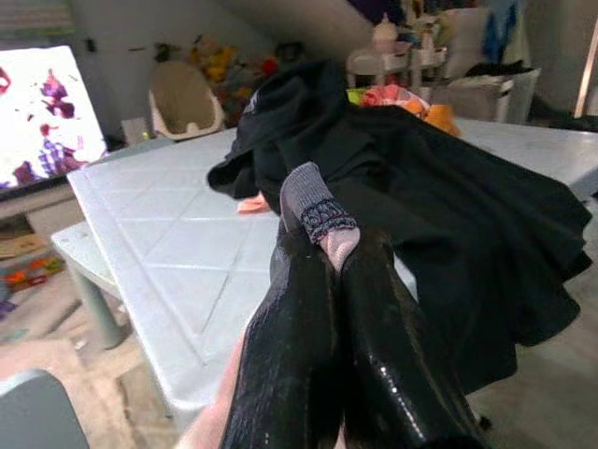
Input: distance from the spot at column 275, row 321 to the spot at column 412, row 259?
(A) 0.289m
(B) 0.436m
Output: A
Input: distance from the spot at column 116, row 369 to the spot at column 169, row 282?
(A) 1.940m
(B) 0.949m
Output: B
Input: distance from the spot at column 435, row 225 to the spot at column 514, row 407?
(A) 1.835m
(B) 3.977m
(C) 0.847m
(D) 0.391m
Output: C
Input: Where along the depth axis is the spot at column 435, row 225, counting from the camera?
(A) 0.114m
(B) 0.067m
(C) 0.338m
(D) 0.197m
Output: C
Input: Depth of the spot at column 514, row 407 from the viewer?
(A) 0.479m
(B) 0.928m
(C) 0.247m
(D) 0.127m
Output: B
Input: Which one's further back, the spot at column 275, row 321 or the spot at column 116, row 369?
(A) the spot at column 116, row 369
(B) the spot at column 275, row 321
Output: A
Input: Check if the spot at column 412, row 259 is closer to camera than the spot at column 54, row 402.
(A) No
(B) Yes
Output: B
